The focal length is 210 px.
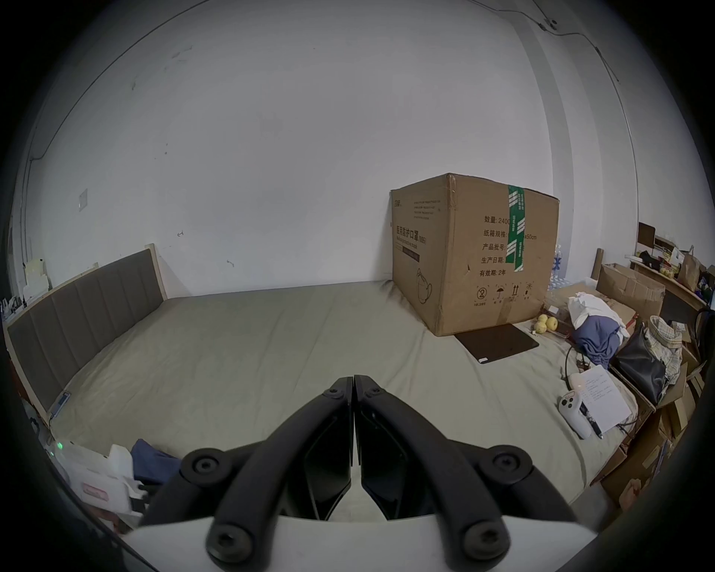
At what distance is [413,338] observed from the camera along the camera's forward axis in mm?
638

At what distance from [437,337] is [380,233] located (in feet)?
2.227

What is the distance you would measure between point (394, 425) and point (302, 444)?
1.26 inches

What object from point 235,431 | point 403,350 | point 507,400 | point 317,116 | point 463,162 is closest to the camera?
point 235,431

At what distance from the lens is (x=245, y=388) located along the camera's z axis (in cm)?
43.9

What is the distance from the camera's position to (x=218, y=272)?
1070 millimetres

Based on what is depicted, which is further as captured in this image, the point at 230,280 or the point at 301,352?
the point at 230,280

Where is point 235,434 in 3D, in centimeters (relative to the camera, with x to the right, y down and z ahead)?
(-24.8, 30.1, 31.3)

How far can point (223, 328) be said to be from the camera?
70.8 cm

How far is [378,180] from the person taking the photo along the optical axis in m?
1.022

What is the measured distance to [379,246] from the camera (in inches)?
45.20

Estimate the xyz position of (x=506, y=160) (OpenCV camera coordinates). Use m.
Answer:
(1.001, -0.850, 1.022)

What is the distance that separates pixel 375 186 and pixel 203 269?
109.8 centimetres

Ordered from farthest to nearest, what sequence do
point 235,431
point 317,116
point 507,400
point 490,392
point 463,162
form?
point 463,162
point 317,116
point 490,392
point 507,400
point 235,431

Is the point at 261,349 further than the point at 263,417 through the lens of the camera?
Yes

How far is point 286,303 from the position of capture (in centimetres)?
92.3

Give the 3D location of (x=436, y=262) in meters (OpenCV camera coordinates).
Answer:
(0.244, -0.076, 0.628)

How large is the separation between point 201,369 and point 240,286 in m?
0.714

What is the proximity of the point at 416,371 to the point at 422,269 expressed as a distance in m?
0.386

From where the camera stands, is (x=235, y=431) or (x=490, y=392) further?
(x=490, y=392)

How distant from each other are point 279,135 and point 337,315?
0.956 meters

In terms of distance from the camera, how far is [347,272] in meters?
1.176

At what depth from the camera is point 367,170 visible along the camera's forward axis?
3.271ft
